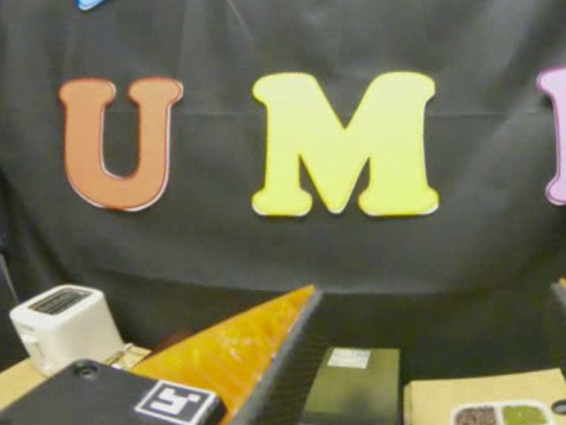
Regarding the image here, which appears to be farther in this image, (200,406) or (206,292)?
(206,292)

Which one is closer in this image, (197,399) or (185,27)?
(197,399)

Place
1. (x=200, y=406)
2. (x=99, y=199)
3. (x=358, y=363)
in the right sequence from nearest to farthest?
(x=200, y=406)
(x=358, y=363)
(x=99, y=199)

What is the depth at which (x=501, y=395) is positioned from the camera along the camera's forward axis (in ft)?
2.194

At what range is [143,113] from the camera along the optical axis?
2.789ft

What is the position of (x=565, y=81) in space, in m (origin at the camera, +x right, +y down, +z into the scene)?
(0.527, -0.268, 0.677)

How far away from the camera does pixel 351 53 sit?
0.784 meters

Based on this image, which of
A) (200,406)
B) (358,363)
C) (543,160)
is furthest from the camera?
(543,160)

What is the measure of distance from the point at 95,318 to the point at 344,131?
2.214ft

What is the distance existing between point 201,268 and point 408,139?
0.496m

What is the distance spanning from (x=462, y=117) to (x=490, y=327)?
1.553 ft

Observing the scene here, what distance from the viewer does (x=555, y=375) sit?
0.680 metres

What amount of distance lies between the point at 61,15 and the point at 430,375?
1168 mm

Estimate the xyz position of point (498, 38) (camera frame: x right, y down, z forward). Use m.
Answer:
(0.403, -0.372, 0.709)

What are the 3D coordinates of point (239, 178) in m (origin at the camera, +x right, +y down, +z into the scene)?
(-0.083, -0.069, 0.844)

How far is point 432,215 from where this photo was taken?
787 mm

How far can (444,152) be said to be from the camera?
0.770m

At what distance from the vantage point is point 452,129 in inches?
29.94

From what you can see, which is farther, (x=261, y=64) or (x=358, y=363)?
(x=261, y=64)

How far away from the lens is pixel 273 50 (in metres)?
0.802

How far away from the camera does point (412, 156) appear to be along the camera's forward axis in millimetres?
784

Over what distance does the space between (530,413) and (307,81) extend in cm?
78.0

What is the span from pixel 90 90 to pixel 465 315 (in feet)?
2.985
